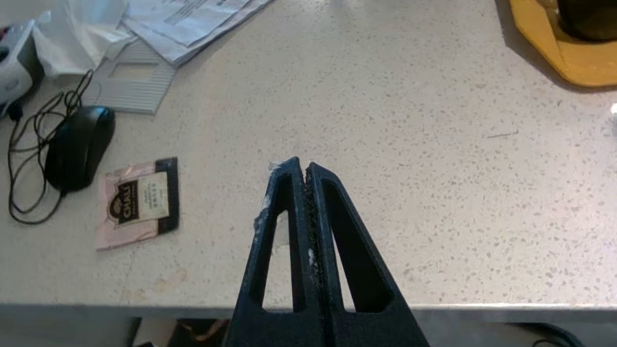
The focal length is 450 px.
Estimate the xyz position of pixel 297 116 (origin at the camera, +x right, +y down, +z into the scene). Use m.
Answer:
(-0.014, -0.060, 0.469)

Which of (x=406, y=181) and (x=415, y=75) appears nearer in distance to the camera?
(x=406, y=181)

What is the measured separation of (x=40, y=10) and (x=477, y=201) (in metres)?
0.730

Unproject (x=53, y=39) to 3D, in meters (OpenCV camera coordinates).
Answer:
(-0.357, -0.188, 0.590)

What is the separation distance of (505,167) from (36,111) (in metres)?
0.560

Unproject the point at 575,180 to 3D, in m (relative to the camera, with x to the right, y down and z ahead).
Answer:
(0.211, 0.006, 0.376)

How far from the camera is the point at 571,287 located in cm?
33.3

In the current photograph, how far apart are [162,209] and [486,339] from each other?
90.9 cm

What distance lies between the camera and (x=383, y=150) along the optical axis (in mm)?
425

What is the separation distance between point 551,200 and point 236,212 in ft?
0.876

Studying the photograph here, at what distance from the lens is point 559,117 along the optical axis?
1.345 feet

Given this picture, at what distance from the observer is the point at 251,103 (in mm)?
493

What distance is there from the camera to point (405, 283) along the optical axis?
13.99 inches

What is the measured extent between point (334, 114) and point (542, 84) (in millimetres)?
190

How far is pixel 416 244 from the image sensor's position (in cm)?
37.1

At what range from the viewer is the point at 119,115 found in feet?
1.732

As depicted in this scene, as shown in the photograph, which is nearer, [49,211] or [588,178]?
[588,178]

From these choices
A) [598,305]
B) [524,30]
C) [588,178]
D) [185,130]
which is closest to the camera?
[598,305]

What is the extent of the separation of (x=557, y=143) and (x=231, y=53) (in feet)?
1.182

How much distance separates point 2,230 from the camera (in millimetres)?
469

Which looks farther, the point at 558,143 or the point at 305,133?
the point at 305,133

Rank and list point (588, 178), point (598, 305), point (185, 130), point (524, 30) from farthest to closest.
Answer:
point (185, 130), point (524, 30), point (588, 178), point (598, 305)

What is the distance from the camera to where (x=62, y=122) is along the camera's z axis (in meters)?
0.492
